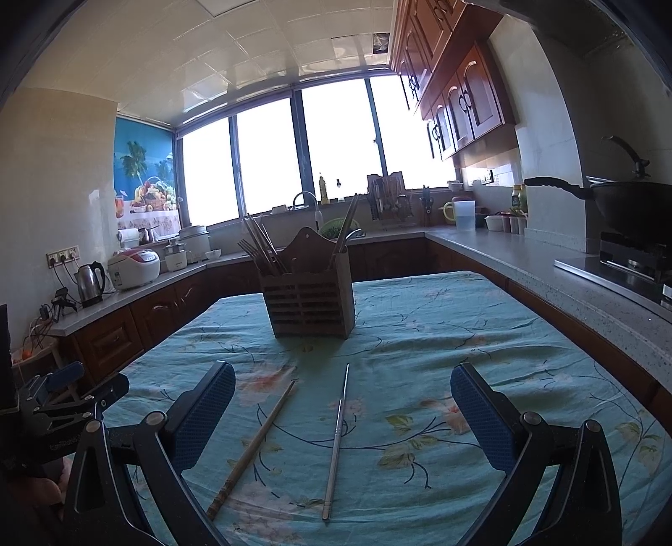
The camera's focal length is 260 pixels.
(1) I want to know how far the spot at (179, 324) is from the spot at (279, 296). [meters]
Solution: Roughly 1.129 meters.
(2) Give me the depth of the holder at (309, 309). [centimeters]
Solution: About 40.3 centimeters.
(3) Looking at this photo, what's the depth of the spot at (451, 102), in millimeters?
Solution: Somewhere near 1039 millimeters.
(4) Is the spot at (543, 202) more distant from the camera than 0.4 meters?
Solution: yes
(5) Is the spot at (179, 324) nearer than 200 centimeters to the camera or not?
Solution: yes
